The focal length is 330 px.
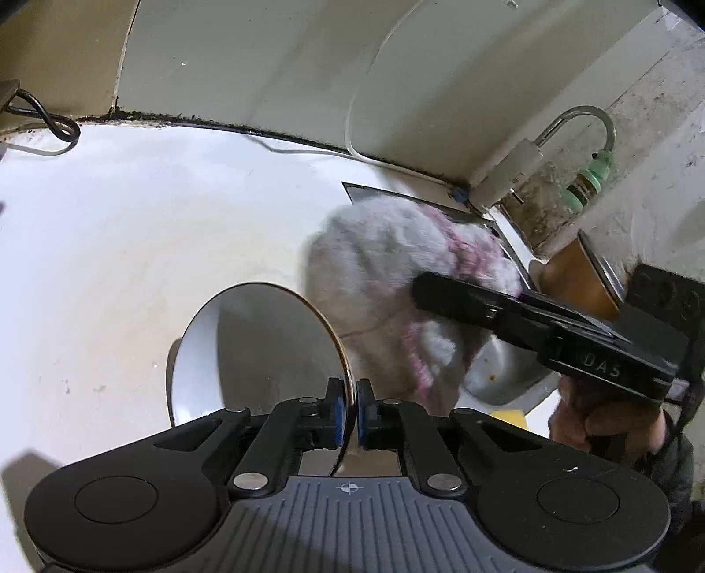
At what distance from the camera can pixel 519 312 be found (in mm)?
142

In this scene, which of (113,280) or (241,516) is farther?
(113,280)

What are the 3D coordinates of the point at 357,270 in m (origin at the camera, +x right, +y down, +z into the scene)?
(0.005, -0.019, 0.173)

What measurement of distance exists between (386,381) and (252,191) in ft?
0.842

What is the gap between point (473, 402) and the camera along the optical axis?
0.339m

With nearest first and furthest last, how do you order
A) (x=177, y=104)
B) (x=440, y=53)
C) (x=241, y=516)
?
(x=241, y=516), (x=177, y=104), (x=440, y=53)

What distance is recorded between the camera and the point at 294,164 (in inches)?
15.52

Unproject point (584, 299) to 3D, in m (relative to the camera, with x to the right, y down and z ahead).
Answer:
(0.480, -0.015, 0.540)

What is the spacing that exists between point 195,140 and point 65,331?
26.5 cm

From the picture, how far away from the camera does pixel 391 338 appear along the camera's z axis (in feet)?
0.556

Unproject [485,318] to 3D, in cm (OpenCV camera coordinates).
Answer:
(6.8, 0.6, 15.3)

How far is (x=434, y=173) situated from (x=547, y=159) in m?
0.349

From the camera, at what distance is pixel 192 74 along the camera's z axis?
0.893ft

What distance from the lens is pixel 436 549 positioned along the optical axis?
40 millimetres

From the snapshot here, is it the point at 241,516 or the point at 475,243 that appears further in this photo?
the point at 475,243

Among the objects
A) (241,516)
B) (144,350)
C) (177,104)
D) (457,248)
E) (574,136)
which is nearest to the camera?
(241,516)

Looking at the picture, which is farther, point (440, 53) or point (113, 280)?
point (440, 53)

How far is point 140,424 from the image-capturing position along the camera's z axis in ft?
0.554

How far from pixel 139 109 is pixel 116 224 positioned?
0.583 ft

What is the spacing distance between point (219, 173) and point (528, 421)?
0.489 m

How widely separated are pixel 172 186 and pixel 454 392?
0.988 ft

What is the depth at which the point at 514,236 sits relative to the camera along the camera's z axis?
72.3 cm

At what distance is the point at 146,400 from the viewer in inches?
7.07
